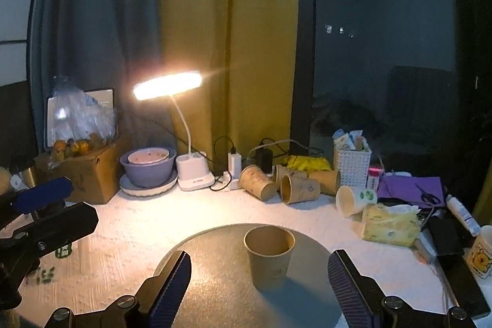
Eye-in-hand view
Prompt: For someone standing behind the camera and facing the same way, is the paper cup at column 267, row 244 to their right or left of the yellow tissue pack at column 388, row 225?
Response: Left.

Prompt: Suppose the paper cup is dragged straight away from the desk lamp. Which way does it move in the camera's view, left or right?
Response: Right.

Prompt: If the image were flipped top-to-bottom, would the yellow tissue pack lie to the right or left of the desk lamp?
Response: Right.

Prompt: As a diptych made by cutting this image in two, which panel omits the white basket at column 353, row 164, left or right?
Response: Left.

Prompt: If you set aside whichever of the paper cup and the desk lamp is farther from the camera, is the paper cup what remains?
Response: Yes.

